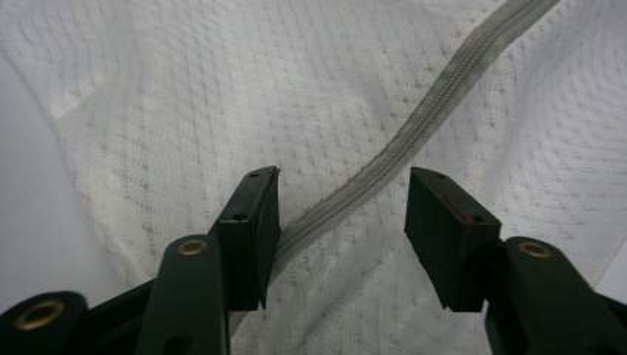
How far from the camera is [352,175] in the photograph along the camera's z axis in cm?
12.6

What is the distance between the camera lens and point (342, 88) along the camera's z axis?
0.142 meters

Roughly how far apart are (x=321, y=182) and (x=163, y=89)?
0.268ft

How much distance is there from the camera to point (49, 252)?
114 mm

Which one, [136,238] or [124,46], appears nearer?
[136,238]

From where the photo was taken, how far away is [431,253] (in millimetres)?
83

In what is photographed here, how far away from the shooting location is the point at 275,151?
0.131 meters

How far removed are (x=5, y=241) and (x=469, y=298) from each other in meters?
0.153

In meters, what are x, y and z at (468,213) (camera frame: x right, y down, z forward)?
(0.035, 0.008, 0.073)

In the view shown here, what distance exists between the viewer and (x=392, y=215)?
0.380 ft

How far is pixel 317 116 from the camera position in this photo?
0.448 feet

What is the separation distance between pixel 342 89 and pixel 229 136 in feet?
0.174

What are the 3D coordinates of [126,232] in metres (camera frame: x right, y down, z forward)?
(-0.069, 0.020, 0.117)

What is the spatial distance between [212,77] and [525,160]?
0.139 meters

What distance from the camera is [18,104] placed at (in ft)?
0.457

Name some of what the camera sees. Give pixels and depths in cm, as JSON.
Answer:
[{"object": "zipper", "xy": [414, 129], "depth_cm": 13.3}]

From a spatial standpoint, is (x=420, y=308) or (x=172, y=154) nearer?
(x=420, y=308)

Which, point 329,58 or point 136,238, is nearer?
point 136,238
